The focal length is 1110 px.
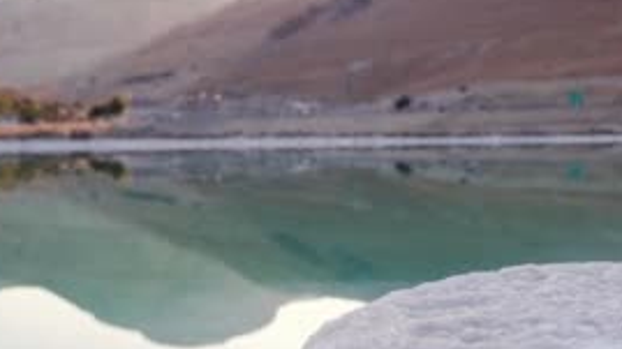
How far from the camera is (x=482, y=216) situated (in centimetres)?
1849

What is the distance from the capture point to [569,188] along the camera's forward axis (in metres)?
22.9

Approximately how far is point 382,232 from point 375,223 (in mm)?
1284

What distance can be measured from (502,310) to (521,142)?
3519 cm

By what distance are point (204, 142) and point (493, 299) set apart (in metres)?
42.7

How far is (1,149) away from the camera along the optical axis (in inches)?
1839

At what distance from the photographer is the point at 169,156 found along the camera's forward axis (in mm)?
41996

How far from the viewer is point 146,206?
2298 cm

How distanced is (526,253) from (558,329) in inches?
303

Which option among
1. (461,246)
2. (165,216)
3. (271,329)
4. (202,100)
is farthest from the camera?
(202,100)

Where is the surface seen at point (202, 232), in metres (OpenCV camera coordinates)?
(-1.77, 0.94, 18.26)

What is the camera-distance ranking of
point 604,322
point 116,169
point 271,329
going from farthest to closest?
point 116,169
point 271,329
point 604,322

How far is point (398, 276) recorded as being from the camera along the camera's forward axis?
12173 millimetres

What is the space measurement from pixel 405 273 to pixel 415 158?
937 inches

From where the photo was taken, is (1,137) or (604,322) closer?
(604,322)

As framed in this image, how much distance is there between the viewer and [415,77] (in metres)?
70.3

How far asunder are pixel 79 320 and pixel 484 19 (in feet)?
217

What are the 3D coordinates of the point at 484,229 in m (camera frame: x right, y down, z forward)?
(2.57, 0.82, 16.48)

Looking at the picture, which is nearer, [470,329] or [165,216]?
[470,329]

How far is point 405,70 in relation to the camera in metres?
72.2

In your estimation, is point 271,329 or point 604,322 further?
point 271,329

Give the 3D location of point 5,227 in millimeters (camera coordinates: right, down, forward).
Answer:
(-5334, 928, 19623)

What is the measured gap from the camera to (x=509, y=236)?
605 inches
